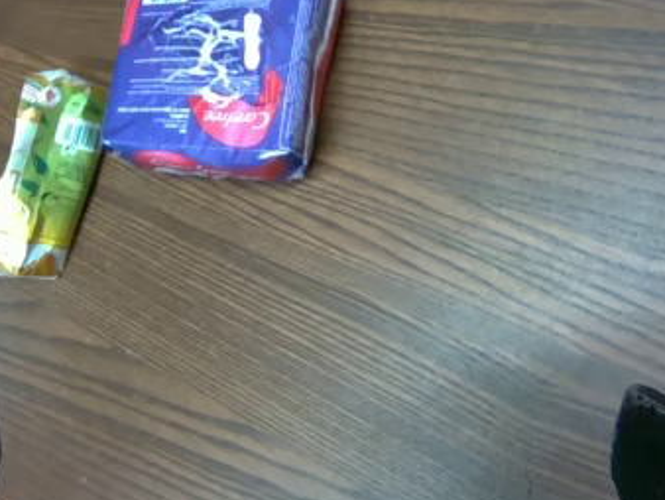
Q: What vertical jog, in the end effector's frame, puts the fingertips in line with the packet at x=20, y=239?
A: 12.7 centimetres down.
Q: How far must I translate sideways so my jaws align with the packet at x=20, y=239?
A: 17.9 centimetres left.
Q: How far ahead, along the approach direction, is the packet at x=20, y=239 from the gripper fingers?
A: 28.0 centimetres.
